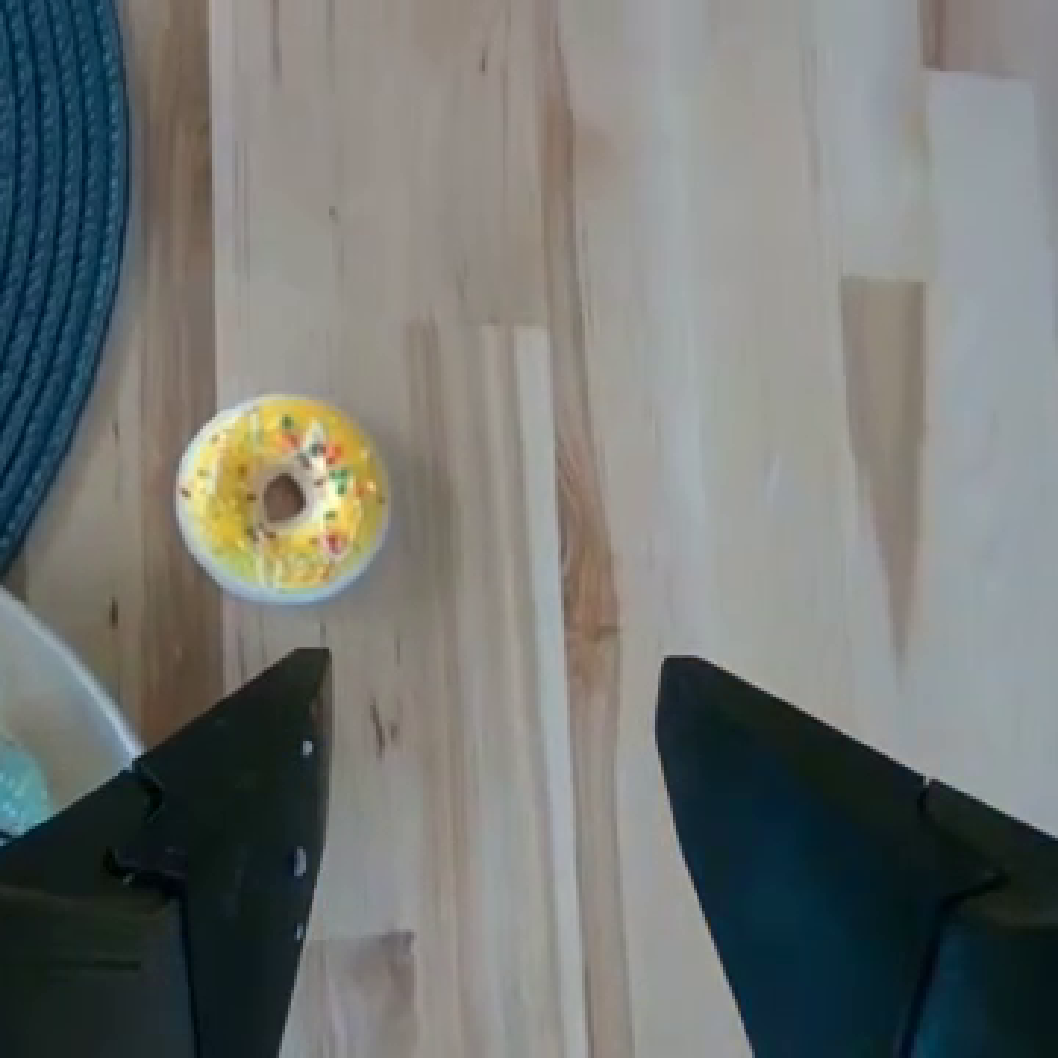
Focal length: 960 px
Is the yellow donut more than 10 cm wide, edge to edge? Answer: No.
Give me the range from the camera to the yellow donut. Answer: 22.8 cm.
